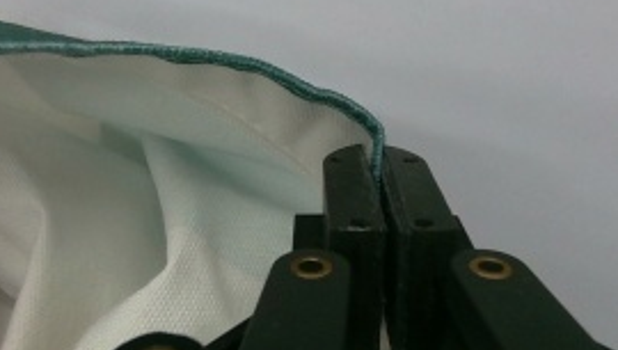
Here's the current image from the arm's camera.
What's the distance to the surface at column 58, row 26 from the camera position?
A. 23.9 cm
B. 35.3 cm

A

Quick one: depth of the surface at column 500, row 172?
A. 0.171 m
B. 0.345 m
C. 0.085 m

A

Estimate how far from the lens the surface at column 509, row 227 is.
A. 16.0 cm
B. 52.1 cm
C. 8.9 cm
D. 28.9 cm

A

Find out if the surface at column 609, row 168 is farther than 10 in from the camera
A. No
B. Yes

A

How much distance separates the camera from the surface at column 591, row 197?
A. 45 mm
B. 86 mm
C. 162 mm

C

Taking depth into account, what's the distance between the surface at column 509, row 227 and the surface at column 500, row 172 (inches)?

0.8 in

